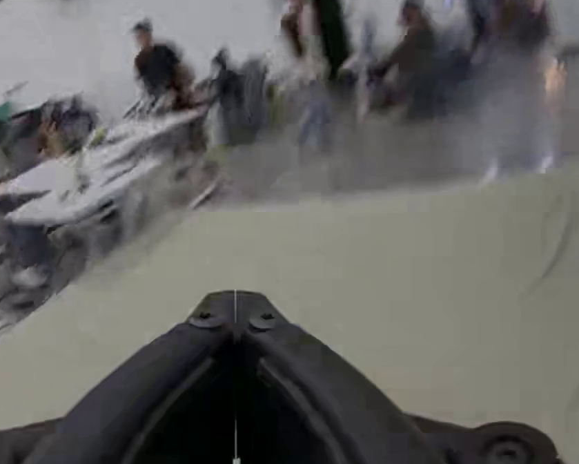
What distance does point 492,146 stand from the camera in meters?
3.025

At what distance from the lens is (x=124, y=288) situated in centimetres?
121.1

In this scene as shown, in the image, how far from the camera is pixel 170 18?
6.855 meters

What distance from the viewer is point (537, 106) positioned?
363.1 centimetres

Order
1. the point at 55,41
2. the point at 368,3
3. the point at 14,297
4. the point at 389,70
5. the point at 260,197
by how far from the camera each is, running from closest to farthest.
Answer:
1. the point at 14,297
2. the point at 260,197
3. the point at 389,70
4. the point at 368,3
5. the point at 55,41

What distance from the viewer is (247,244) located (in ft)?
4.451

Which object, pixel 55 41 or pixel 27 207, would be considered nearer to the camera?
pixel 27 207

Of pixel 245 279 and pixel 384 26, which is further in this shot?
pixel 384 26

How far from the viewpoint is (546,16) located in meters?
5.433

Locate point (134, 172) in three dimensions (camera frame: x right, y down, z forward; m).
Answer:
(-0.671, -0.239, 1.606)

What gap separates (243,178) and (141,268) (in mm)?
2529

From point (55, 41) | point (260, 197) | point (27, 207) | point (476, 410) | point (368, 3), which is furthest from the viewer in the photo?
point (55, 41)

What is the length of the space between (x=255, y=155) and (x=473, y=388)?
406.5 cm

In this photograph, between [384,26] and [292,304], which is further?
[384,26]

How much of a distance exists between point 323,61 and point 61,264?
5833 millimetres

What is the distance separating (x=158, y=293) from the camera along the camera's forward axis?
3.774ft

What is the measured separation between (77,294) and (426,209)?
1.199 m

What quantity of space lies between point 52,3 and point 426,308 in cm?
1010.7

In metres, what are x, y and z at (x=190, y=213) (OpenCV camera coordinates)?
(-0.441, -0.078, 1.735)

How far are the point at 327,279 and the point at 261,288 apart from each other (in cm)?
17.9

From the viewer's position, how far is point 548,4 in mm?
5286

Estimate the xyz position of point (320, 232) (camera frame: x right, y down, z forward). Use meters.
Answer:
(0.104, 0.003, 1.333)

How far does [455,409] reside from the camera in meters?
0.617
